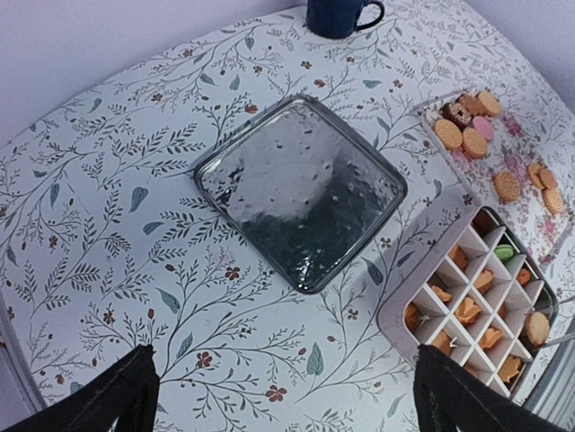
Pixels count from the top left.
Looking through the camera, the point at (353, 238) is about 32 centimetres away.
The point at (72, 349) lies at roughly 24 centimetres from the camera.
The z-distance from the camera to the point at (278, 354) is 27 centimetres.
